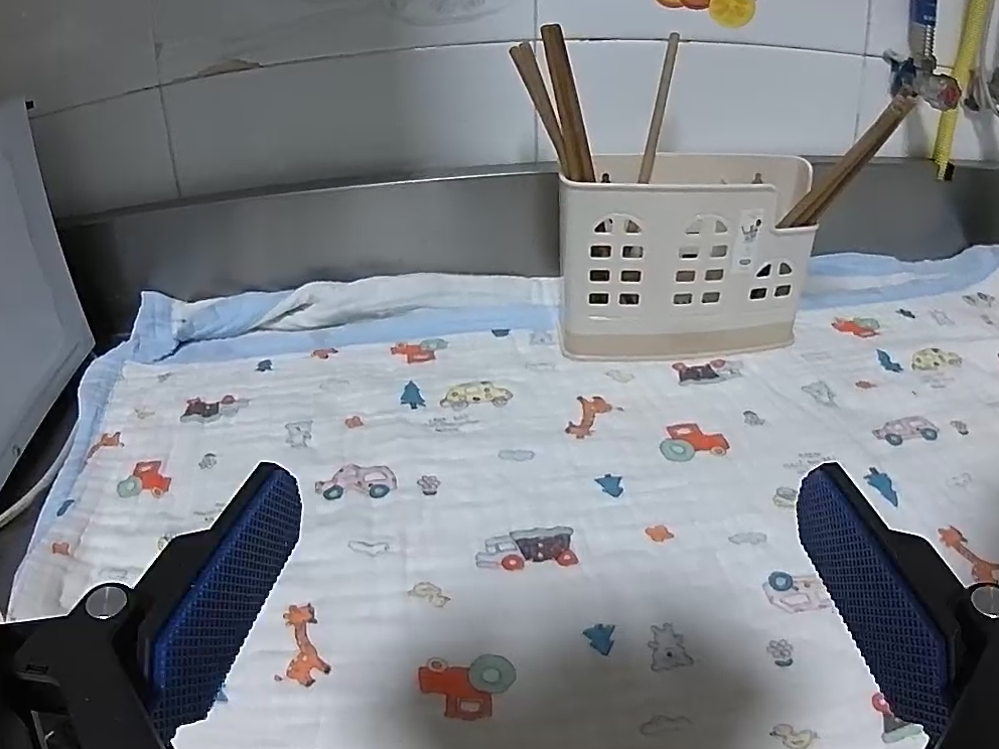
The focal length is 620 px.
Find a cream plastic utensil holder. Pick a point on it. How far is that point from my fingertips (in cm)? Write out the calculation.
Where the fingertips would meet: pixel (546, 455), depth ≈ 13.1 cm
Cream plastic utensil holder: pixel (679, 267), depth ≈ 43.5 cm
Forward = object depth − fingertip depth = 43.5 − 13.1 = 30.4 cm
Right of the fingertips ≈ 9.4 cm
Down from the fingertips ≈ -5.3 cm
Total distance = √(forward² + right² + down²) = √(30.4² + 9.4² + (-5.3)²) = 32.3 cm
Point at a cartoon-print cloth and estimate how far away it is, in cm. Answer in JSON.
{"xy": [550, 676], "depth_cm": 25.0}
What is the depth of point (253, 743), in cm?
20.3
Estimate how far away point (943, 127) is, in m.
0.570
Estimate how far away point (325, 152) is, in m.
0.503
